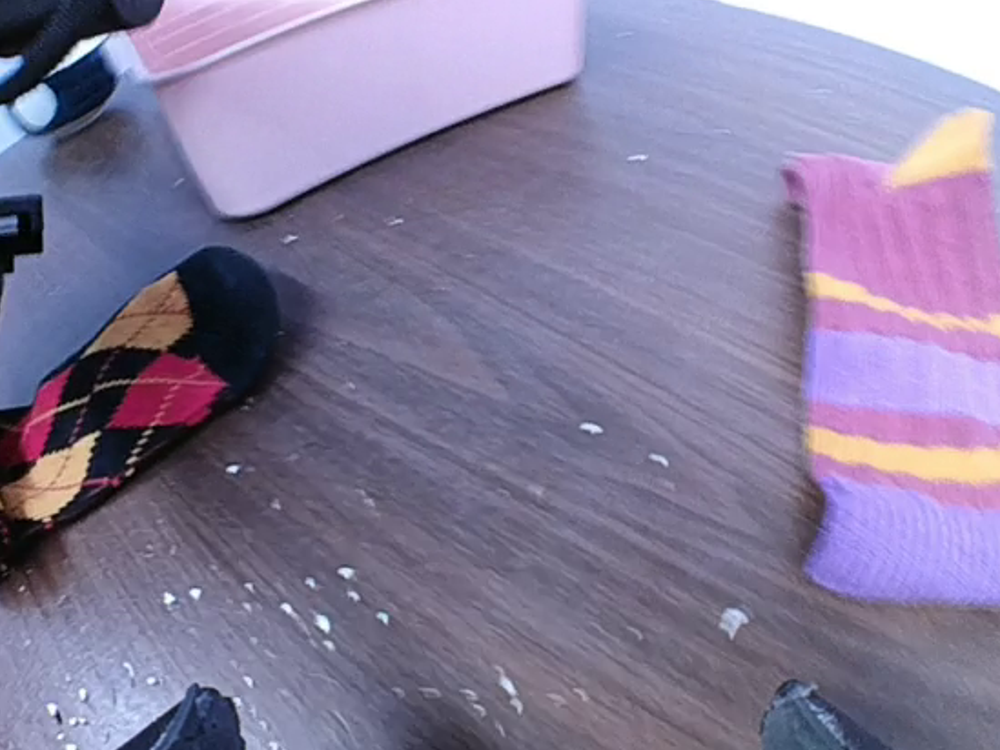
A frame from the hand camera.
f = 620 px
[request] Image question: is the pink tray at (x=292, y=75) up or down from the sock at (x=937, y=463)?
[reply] up
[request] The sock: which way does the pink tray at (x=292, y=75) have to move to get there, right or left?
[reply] right
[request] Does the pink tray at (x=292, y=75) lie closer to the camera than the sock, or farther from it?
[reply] farther
